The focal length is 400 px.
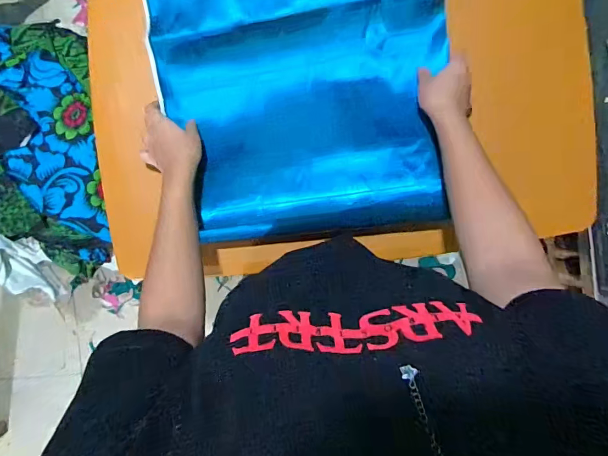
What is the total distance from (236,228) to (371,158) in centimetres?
20.8

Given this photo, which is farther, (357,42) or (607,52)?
(607,52)

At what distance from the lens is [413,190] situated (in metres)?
0.542

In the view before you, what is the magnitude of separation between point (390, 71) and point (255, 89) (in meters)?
0.198

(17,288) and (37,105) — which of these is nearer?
(37,105)

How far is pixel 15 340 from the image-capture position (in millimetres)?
1268

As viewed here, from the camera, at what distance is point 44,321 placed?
1.264m

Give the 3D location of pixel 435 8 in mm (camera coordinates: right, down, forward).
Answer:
(180, -306, 554)

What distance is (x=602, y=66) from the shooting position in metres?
0.712

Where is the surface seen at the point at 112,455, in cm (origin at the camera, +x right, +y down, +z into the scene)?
(-12.2, 14.2, 25.0)

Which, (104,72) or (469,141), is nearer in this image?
(469,141)

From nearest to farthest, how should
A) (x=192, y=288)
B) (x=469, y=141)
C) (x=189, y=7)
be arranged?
1. (x=192, y=288)
2. (x=469, y=141)
3. (x=189, y=7)

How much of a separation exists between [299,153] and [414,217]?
17.5 centimetres

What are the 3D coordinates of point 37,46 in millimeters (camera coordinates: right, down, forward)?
(-474, -322, 648)

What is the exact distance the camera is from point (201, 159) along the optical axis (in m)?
0.561

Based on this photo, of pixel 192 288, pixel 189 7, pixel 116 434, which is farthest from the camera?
pixel 189 7

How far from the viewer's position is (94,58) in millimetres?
569

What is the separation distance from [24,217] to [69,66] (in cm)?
28.3

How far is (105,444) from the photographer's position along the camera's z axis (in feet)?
0.825

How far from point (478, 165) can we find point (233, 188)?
1.005 feet

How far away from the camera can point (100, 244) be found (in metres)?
0.713

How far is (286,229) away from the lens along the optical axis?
1.763 ft

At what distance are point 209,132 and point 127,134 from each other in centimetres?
14.4
